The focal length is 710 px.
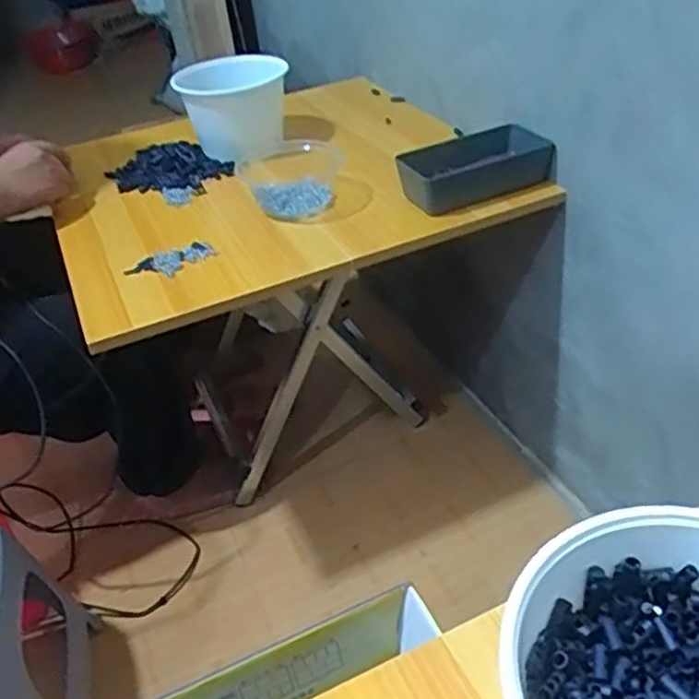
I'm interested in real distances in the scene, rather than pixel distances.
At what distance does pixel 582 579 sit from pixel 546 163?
0.643 meters

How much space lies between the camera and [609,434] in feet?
3.251

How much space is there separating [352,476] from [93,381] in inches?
19.60

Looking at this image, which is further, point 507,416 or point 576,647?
point 507,416

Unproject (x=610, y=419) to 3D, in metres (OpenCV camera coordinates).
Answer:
(0.361, 0.096, 0.976)

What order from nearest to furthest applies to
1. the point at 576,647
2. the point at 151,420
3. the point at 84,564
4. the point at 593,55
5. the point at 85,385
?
the point at 576,647
the point at 593,55
the point at 85,385
the point at 151,420
the point at 84,564

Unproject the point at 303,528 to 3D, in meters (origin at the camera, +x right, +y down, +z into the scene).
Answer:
(-0.075, 0.293, 1.156)

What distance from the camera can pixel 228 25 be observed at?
1.800 meters

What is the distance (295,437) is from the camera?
1260 mm

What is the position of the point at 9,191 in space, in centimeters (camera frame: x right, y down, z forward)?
(-44.3, -20.6, 92.0)

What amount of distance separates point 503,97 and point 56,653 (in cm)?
102.1

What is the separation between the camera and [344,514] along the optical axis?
3.854ft

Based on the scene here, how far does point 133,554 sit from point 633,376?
2.720ft

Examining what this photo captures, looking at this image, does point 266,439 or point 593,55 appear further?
point 266,439

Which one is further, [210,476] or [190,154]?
[210,476]

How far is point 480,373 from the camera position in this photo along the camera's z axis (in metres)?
1.281

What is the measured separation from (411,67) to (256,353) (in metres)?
0.601

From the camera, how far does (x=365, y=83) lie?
125.5 cm

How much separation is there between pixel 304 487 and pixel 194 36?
4.937 feet

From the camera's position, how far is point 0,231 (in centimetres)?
101.5

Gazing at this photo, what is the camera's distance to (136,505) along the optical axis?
1.175 m

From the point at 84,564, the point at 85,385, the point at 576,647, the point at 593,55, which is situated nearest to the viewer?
the point at 576,647

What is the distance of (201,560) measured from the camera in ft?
3.651
